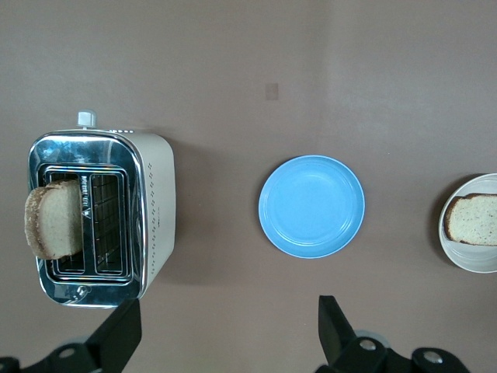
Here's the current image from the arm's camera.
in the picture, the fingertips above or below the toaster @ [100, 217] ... Below
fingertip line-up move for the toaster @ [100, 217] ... Left 19.9 centimeters, then up 0.2 centimeters
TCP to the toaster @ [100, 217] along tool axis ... 25.2 centimeters
